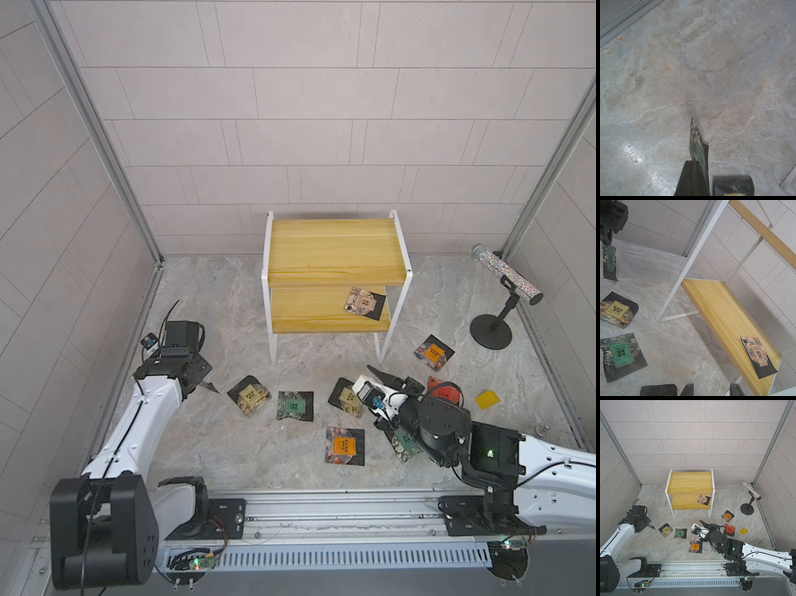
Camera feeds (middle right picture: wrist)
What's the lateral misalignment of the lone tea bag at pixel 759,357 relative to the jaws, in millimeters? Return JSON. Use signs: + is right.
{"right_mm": 108}
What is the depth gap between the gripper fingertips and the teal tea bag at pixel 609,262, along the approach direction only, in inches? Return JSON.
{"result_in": 12.5}
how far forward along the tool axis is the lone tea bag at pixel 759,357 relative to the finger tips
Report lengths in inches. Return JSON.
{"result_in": 6.5}
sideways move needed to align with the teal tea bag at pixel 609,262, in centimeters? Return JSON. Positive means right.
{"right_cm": -28.5}
